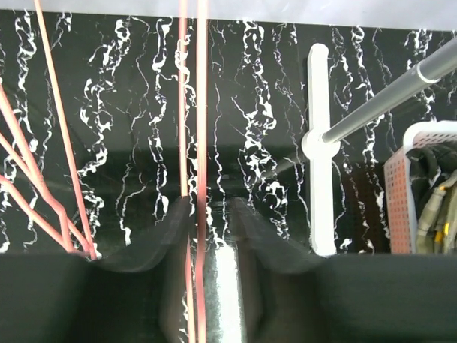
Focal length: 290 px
Q1. In this wrist-cam shot, is the dark cloth at (x=432, y=162) right of the fingers?
A1. yes

Q2. I need the approach-axis distance from the fingertips to the dark cloth at (x=432, y=162). Use metres.
A2. 0.166 metres

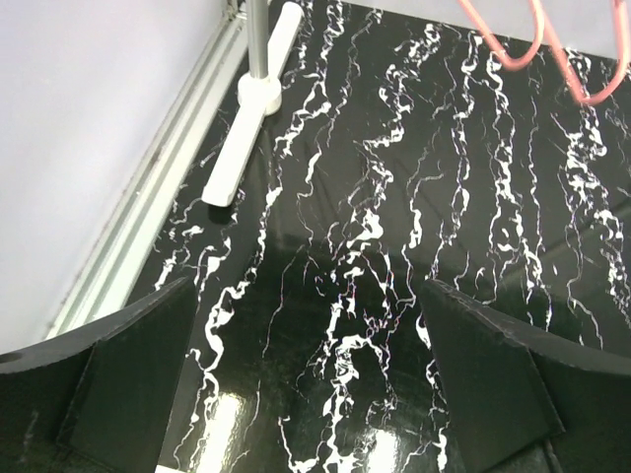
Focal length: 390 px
Q3. In this wrist-cam shot, is the post at (x=257, y=20) right of the fingers?
A3. no

Q4. I need the approach-axis distance from the fingertips to the post at (x=257, y=20). Use metres.
A4. 0.364 metres

